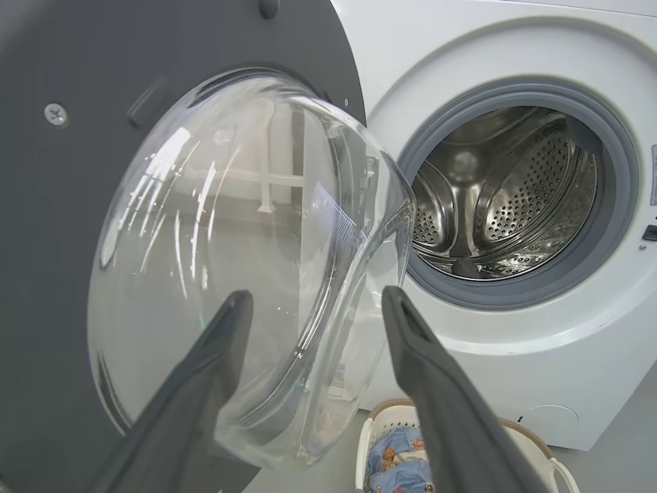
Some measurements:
In terms of depth, which comes first from the camera: the point at column 468, row 346 or the point at column 615, row 167? -> the point at column 615, row 167
need distance the point at column 485, row 104 to the point at column 535, row 324 -> 13.4 inches
What's the distance to the point at column 638, row 221 from the camera position? -> 16.8 inches
